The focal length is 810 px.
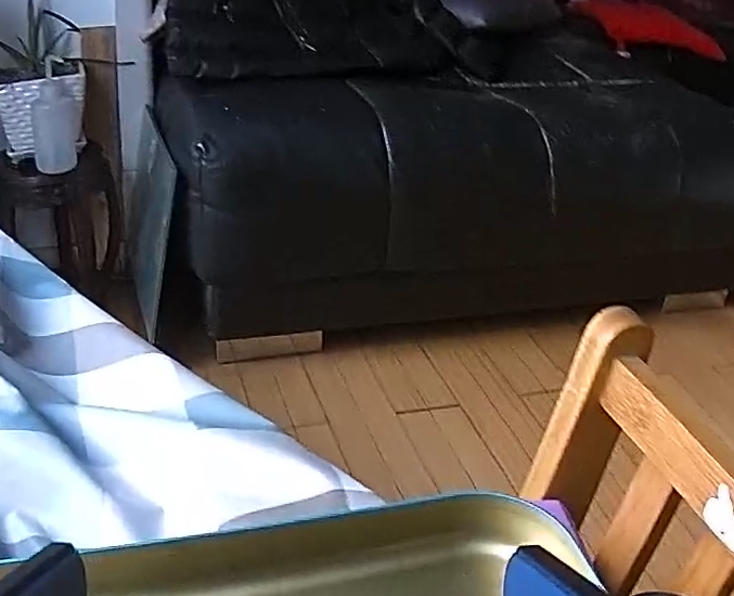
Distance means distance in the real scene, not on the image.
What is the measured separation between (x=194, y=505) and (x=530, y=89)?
3.394 feet

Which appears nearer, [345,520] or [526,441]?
[345,520]

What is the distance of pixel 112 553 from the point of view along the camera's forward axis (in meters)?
0.285

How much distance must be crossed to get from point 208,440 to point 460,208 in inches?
29.49

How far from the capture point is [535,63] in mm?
1421

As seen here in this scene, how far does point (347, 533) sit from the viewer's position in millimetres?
310

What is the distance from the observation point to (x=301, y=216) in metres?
1.031

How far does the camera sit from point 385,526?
0.313 m

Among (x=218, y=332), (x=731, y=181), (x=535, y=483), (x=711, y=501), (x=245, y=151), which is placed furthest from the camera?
(x=731, y=181)

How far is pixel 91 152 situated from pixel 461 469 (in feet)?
2.324

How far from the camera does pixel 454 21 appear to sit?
1.327 meters

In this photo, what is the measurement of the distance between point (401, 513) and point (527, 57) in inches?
50.61

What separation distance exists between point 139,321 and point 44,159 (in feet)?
0.957

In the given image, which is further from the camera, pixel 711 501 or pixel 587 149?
pixel 587 149

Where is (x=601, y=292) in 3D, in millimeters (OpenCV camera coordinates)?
(390, -14, 1298)

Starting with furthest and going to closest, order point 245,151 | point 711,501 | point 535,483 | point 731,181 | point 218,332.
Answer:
point 731,181
point 218,332
point 245,151
point 535,483
point 711,501

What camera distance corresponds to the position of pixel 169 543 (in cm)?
29.1

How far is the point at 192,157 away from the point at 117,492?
2.207ft

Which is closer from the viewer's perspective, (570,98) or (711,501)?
(711,501)

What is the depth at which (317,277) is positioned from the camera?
1.105 metres

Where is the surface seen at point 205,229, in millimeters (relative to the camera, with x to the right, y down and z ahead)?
(-205, -89, 1011)

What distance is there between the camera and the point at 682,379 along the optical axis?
1212 millimetres

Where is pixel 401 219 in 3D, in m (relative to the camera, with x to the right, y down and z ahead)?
(0.047, -0.106, 1.077)
